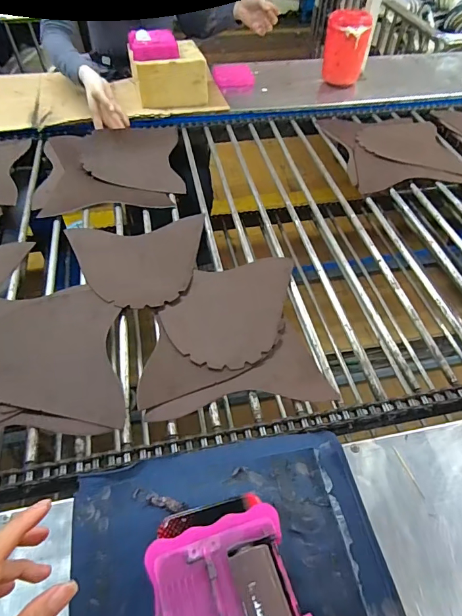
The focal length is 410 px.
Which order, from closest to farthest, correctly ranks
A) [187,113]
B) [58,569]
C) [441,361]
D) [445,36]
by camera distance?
[58,569], [441,361], [187,113], [445,36]

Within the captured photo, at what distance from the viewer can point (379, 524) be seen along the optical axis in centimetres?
45.1

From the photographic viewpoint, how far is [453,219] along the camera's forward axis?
2.680 ft

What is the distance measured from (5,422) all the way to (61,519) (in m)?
0.16

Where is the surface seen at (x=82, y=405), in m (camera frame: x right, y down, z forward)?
(-0.196, 0.129, 0.548)

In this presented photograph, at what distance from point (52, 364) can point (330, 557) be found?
0.42m

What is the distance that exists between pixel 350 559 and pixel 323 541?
30 mm

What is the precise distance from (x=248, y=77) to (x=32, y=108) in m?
0.58

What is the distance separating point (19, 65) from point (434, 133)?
137.4cm

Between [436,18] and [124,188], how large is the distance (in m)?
1.42

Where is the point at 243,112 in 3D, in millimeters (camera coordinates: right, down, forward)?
(32, -512, 1084)

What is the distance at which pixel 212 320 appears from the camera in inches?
25.36

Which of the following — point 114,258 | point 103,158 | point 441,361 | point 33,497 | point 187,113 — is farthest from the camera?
point 187,113

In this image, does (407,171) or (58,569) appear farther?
(407,171)

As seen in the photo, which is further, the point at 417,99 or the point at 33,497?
the point at 417,99

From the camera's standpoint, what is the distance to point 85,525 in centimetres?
43.5

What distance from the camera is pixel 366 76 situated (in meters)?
1.21

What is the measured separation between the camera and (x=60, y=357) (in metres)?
0.59

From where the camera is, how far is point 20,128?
98.3cm

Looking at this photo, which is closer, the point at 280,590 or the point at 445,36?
the point at 280,590

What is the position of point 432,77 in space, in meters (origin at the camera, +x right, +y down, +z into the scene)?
(0.599, -0.687, 1.236)

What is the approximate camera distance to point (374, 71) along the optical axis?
1.21m

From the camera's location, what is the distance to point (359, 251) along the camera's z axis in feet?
2.58
